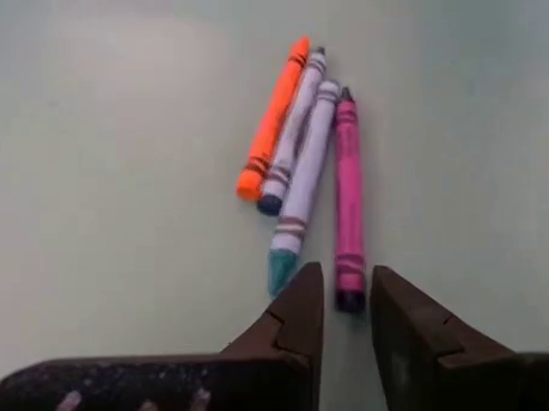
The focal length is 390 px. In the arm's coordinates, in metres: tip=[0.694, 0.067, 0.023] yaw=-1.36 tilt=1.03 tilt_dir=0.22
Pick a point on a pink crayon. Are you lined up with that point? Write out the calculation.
Pink crayon: pixel (346, 197)
Going straight down, the gripper lands at: (351, 285)
Error right in the image ≈ 0.000 m
Error up in the image ≈ 0.023 m
Image right, in the arm's axes = (cos(yaw), sin(yaw)) = (cos(-1.36), sin(-1.36)) = (0.209, -0.978)
Image up, in the arm's axes = (-sin(yaw), cos(yaw)) = (0.978, 0.209)
Move = error right × image right + error up × image up = 0.000 × (0.209, -0.978) + 0.023 × (0.978, 0.209) = (0.022, 0.005) m
Goal = tip + move = (0.694, 0.067) + (0.022, 0.005) = (0.716, 0.072) m
Length of the move = √(0.022² + 0.005²) = 0.023 m
Lined up (within 0.02 m)? 0.023 ≥ 0.02, so no
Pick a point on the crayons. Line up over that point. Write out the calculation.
Crayons: pixel (305, 169)
Going straight down, the gripper lands at: (351, 285)
Error right in the image ≈ -0.012 m
Error up in the image ≈ 0.033 m
Image right, in the arm's axes = (cos(yaw), sin(yaw)) = (cos(-1.36), sin(-1.36)) = (0.209, -0.978)
Image up, in the arm's axes = (-sin(yaw), cos(yaw)) = (0.978, 0.209)
Move = error right × image right + error up × image up = -0.012 × (0.209, -0.978) + 0.033 × (0.978, 0.209) = (0.030, 0.019) m
Goal = tip + move = (0.694, 0.067) + (0.030, 0.019) = (0.724, 0.086) m
Length of the move = √(0.030² + 0.019²) = 0.036 m
Lined up already (within 0.02 m)? 0.036 ≥ 0.02, so no
